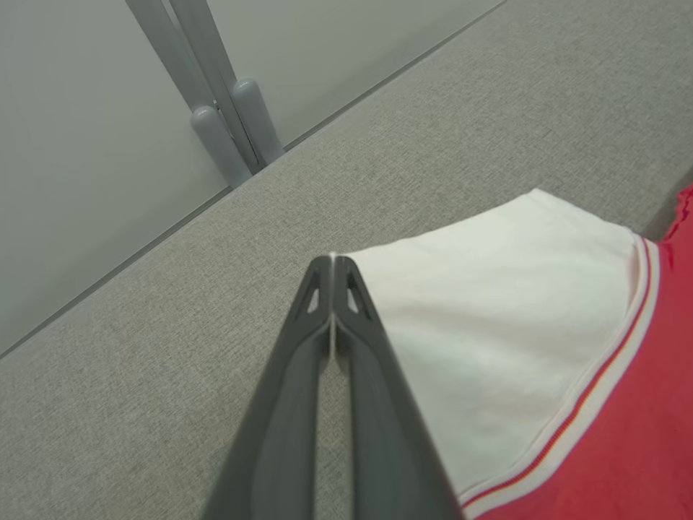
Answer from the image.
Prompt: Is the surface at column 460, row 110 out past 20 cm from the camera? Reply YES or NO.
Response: YES

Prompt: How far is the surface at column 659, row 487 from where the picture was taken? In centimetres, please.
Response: 15.0 cm

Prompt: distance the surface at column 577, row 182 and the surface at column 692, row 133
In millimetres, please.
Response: 99 mm

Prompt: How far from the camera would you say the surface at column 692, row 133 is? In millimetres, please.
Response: 244 mm

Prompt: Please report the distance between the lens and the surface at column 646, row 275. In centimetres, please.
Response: 19.2 cm

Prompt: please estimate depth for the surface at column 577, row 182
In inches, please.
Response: 9.1 in

